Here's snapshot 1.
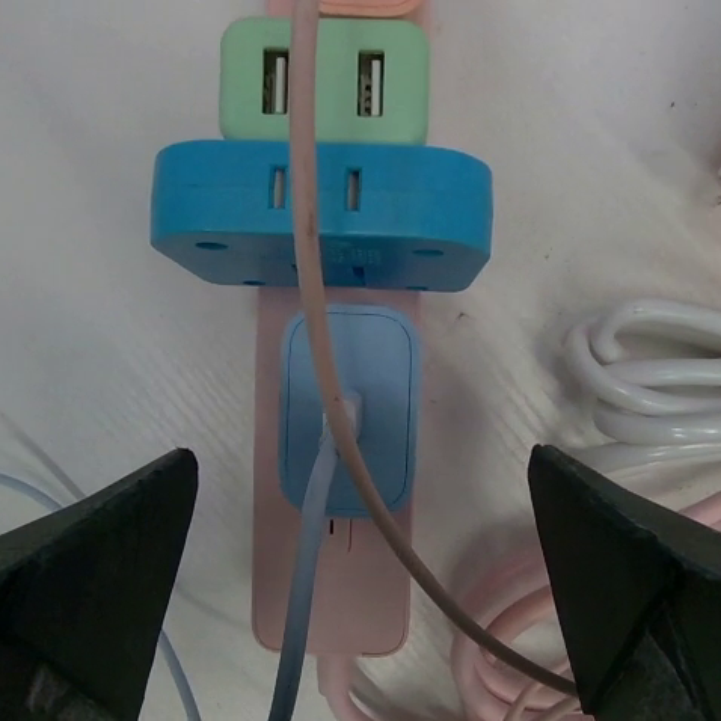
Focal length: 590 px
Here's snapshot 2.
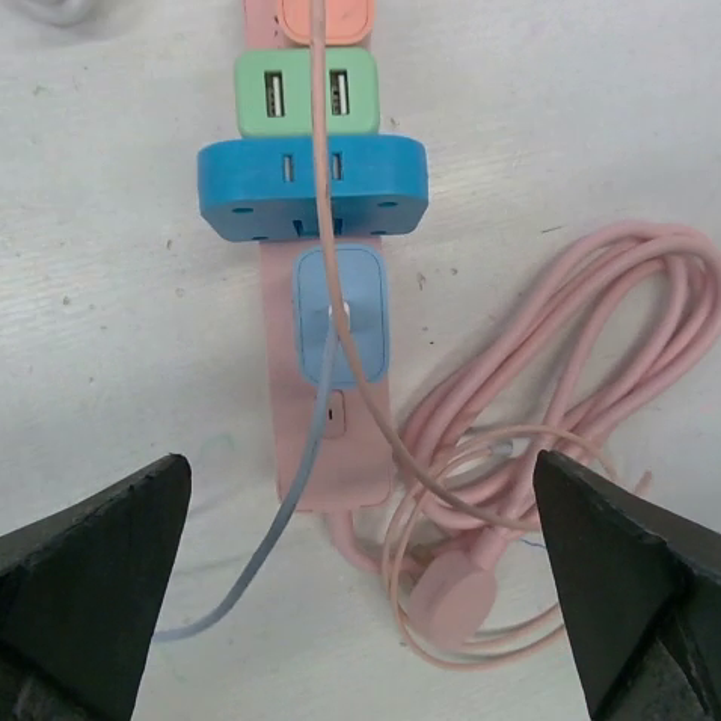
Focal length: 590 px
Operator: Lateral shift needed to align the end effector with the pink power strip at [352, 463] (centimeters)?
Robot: Probably 0.8cm left.
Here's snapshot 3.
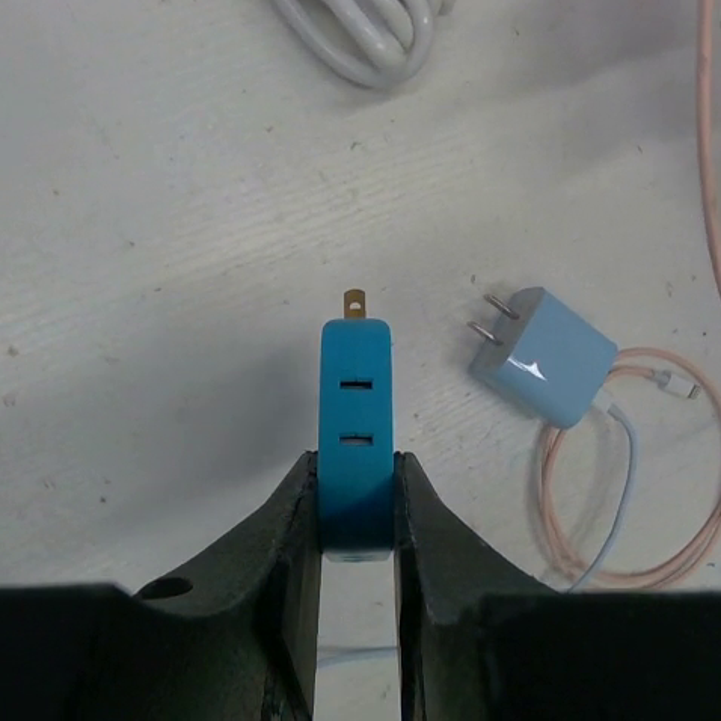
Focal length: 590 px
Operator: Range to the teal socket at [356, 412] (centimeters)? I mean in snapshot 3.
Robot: Maybe 12.8cm.
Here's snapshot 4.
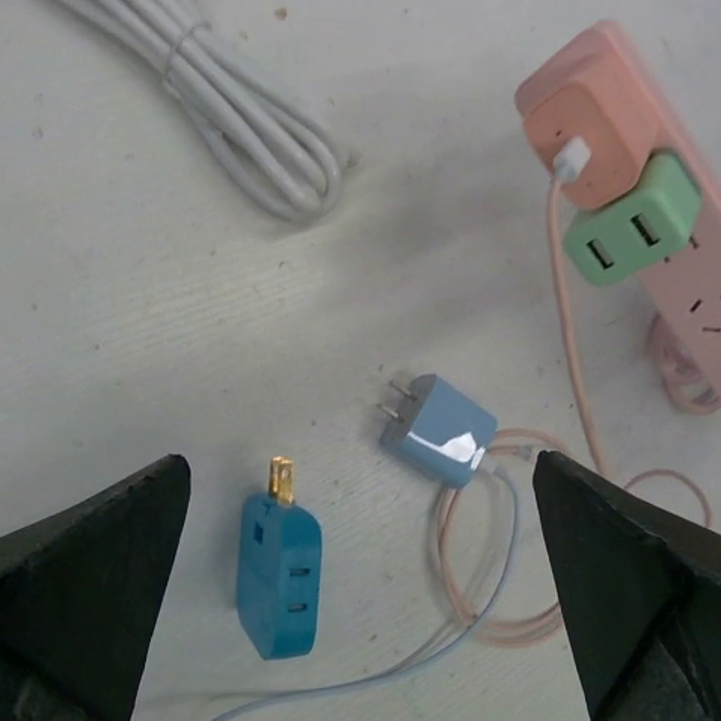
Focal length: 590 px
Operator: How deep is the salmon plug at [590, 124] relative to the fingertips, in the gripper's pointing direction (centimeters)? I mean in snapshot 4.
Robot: 10.8cm more.
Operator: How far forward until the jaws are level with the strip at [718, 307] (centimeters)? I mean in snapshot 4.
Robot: Close to 10.3cm.
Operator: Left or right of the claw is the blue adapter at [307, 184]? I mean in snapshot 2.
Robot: Pretty sure it's left.
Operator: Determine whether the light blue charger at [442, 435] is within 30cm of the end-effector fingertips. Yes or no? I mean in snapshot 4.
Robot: yes
